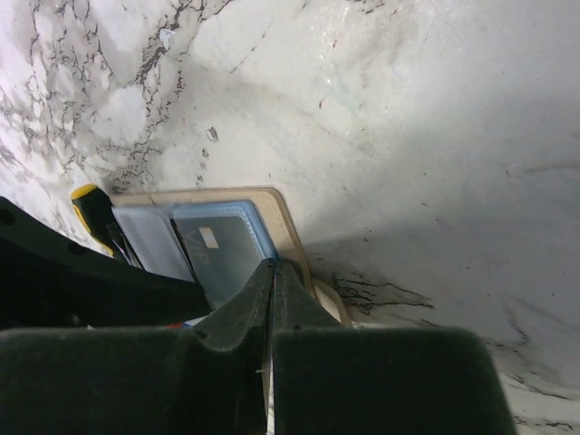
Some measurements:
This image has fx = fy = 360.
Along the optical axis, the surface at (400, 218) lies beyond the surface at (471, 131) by 2.5cm.
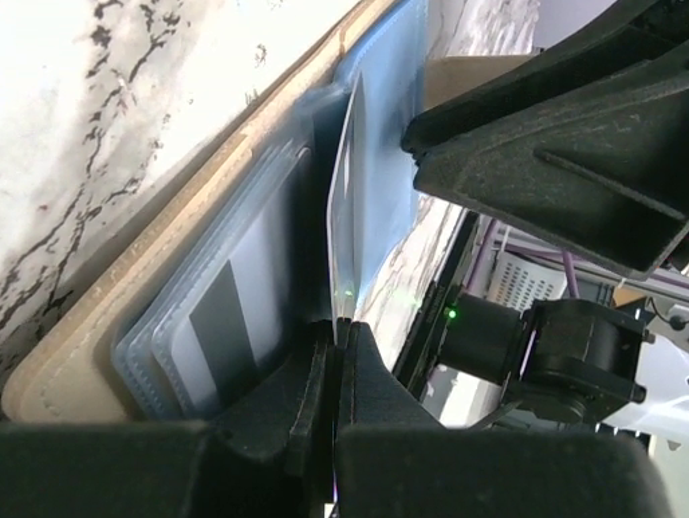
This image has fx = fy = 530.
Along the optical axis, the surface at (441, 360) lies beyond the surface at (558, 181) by 25.6cm.
